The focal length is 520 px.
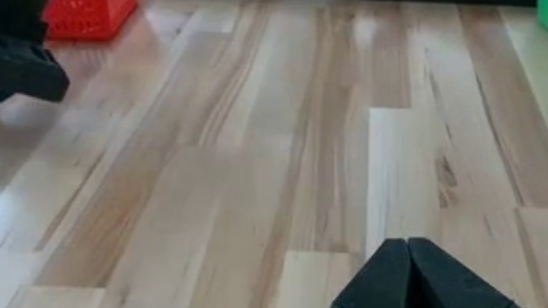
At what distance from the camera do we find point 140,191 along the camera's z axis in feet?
1.091

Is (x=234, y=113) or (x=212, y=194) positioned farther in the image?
(x=234, y=113)

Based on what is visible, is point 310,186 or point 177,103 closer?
point 310,186

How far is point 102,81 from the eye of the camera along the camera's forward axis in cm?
43.8

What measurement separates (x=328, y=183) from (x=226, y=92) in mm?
132

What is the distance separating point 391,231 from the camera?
28.9 centimetres

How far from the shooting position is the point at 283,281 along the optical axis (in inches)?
10.57

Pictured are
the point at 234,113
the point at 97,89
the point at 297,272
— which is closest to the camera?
the point at 297,272

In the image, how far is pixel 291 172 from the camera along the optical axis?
0.336 m

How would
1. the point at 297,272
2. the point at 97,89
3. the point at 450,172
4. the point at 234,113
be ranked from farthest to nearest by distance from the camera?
the point at 97,89, the point at 234,113, the point at 450,172, the point at 297,272

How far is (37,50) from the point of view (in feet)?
1.114

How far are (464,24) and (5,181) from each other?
40.5cm

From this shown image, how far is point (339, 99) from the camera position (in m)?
0.398

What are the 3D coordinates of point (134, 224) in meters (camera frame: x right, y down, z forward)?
(-0.078, 0.041, 0.311)

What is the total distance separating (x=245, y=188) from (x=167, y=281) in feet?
0.254

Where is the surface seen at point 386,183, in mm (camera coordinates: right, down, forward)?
(72, 19, 321)

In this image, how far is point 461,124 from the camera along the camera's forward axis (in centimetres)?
36.2

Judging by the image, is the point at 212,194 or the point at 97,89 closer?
the point at 212,194

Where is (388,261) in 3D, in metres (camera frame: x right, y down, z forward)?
(0.021, 0.019, 0.090)

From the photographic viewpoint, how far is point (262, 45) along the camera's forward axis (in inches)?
18.60

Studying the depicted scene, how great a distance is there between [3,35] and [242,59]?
175 millimetres

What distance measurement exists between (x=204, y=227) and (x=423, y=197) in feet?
0.432

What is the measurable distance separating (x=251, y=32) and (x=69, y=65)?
15.6 cm
